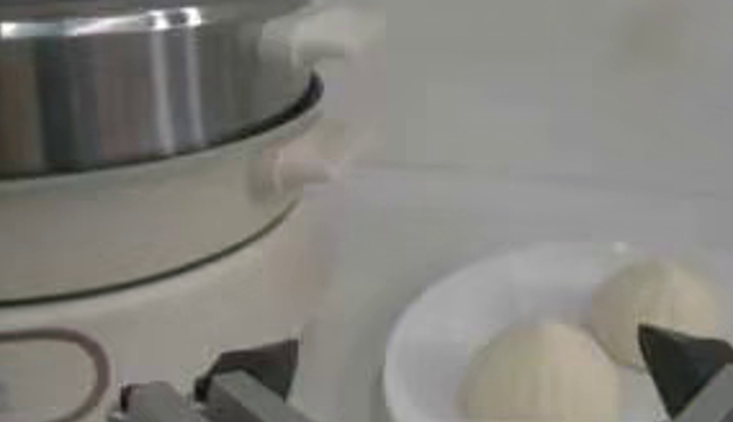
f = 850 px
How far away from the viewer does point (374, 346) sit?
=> 20 in
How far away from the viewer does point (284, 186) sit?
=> 17 in
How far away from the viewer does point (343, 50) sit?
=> 16 in
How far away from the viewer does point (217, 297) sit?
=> 17 in
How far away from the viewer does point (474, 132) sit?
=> 30 in
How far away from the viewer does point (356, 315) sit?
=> 22 in
